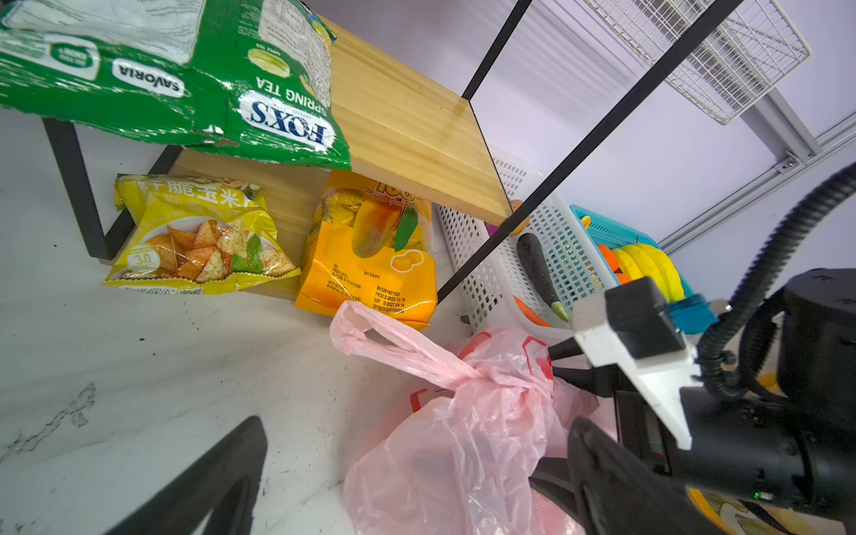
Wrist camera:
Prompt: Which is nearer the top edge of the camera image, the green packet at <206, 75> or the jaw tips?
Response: the green packet at <206, 75>

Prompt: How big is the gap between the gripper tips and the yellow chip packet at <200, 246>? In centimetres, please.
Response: 22.7 cm

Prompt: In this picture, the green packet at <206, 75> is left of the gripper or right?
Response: left

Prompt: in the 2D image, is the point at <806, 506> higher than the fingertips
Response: no

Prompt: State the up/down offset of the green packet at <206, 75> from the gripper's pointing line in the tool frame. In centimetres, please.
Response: up 9.7 cm

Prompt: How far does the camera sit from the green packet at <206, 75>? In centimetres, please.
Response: 12.9 cm

